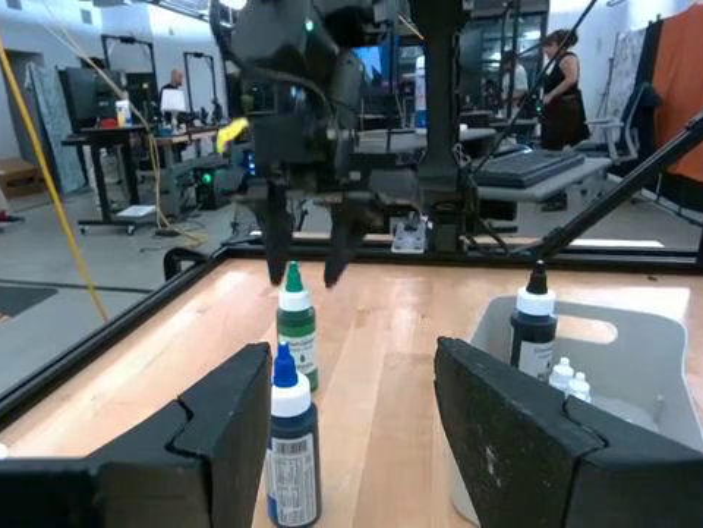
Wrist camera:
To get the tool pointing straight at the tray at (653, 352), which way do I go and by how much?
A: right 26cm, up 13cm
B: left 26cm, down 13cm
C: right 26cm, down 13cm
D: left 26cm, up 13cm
C
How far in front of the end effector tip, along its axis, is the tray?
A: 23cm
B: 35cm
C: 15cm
A
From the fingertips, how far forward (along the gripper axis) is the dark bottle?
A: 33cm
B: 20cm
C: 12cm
B
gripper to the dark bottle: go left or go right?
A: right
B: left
A
